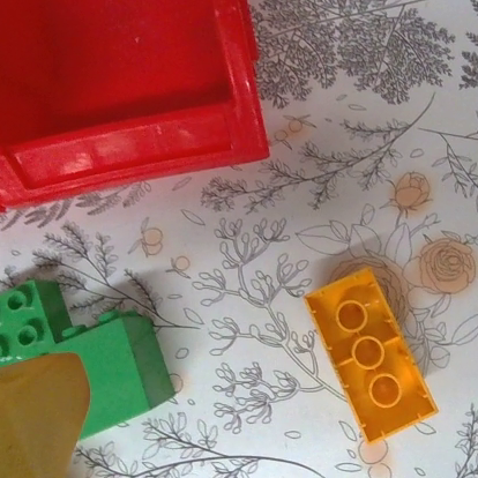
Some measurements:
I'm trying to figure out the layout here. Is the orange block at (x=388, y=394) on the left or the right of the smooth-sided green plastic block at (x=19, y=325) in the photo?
right
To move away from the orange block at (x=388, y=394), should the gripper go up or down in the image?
up
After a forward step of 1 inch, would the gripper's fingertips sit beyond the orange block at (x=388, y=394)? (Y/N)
N.
